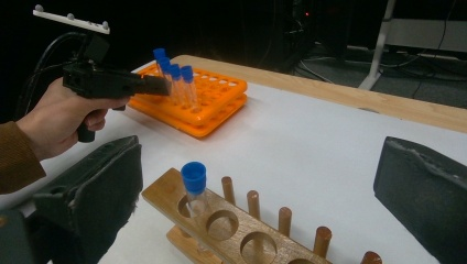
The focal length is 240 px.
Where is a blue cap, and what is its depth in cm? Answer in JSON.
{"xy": [193, 168], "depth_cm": 15.9}
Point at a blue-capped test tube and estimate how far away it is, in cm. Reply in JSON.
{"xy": [185, 69], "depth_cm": 30.8}
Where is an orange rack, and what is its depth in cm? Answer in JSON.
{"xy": [220, 89], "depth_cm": 39.7}
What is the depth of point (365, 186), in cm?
27.4
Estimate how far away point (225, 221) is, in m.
0.179
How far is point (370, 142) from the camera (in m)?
0.326
